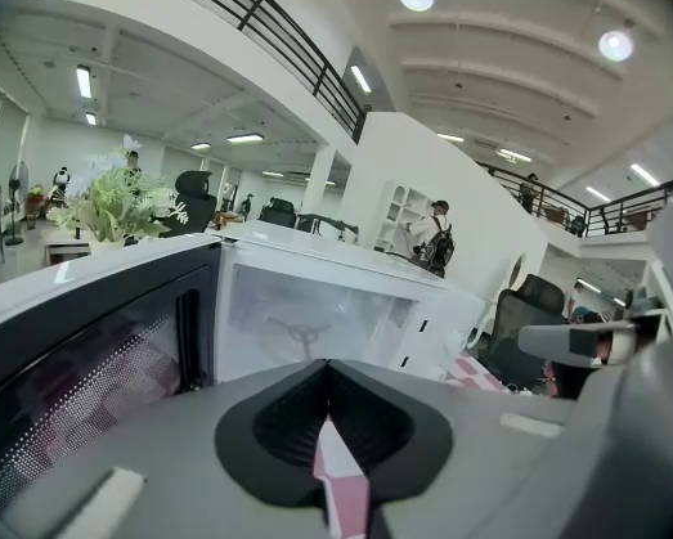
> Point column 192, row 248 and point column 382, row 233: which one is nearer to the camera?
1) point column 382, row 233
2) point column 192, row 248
2) point column 192, row 248
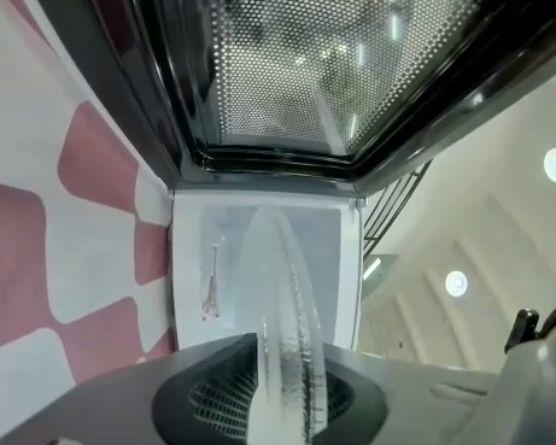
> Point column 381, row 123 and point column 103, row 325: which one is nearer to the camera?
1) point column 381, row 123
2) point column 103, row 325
2) point column 103, row 325
